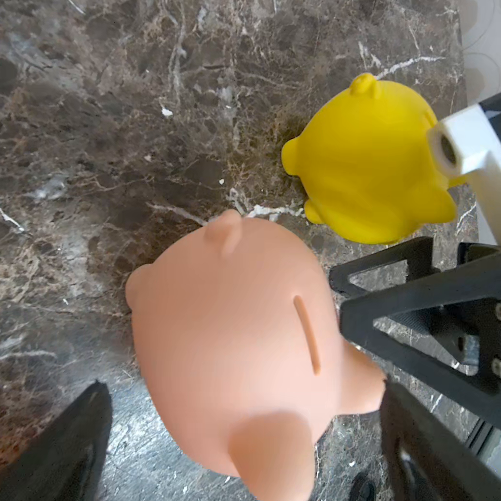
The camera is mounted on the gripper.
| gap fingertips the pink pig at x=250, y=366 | 2.8 cm. |
